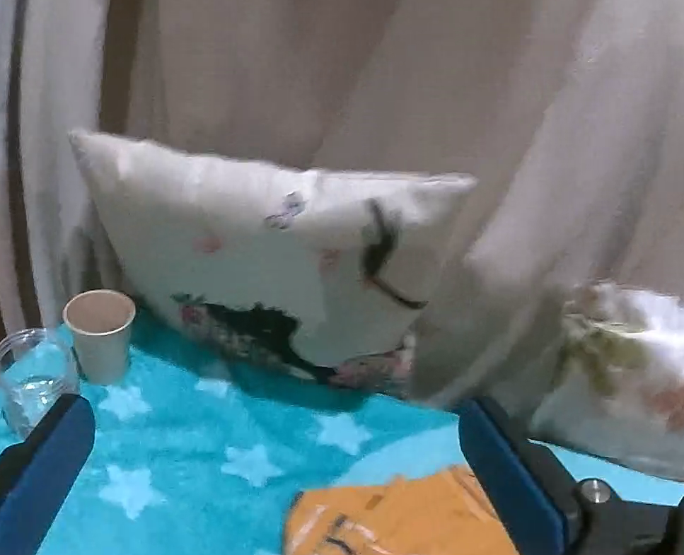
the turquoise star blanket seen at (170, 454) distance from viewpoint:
36.3 cm
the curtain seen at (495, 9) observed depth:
31.0 cm
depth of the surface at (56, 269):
46.7 cm
